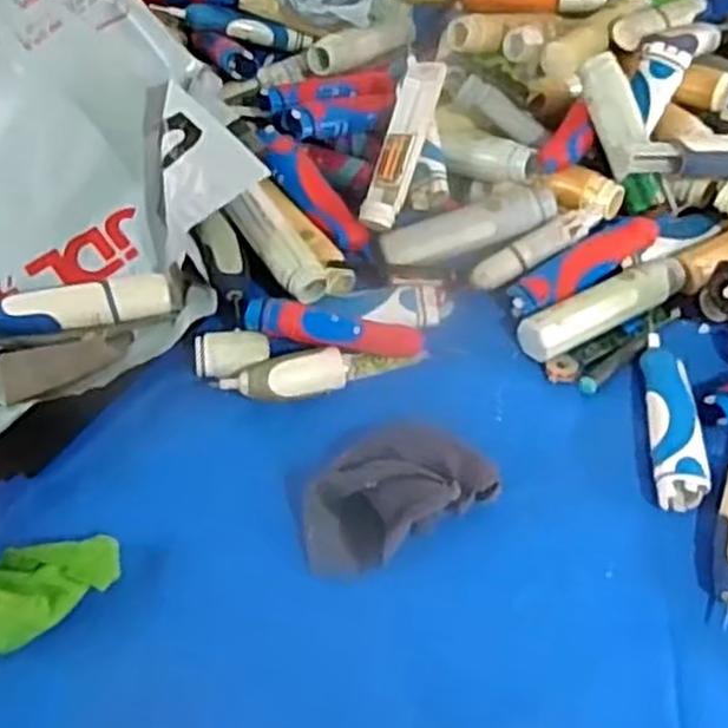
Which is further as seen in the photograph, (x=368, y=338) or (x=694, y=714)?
(x=368, y=338)

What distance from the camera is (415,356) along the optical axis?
0.65 m

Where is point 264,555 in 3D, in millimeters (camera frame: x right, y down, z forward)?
(-66, 125, 553)

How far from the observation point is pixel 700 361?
25.64 inches

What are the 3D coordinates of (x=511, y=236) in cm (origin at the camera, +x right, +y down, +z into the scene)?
(11.4, -10.0, 68.3)

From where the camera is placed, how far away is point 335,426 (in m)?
0.61

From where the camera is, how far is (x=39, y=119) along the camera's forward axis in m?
0.73

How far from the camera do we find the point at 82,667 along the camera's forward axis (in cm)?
51.6

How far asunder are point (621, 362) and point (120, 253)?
0.40m

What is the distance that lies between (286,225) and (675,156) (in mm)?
301

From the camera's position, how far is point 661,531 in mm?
584

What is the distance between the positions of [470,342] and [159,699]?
0.34 m

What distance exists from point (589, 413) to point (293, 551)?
240mm

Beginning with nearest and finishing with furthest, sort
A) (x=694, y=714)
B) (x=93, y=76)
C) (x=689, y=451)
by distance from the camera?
(x=694, y=714) → (x=689, y=451) → (x=93, y=76)

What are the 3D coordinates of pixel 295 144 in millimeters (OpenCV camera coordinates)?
(-59, -185, 720)

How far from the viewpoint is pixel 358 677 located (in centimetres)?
51.7

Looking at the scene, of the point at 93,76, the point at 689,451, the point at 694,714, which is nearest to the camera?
the point at 694,714

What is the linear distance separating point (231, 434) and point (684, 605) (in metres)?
0.32

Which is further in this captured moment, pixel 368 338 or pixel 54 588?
pixel 368 338

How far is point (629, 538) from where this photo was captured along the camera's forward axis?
1.904 ft

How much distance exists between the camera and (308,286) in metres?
0.65

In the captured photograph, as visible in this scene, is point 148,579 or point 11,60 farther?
point 11,60

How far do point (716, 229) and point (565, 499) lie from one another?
27.8 cm
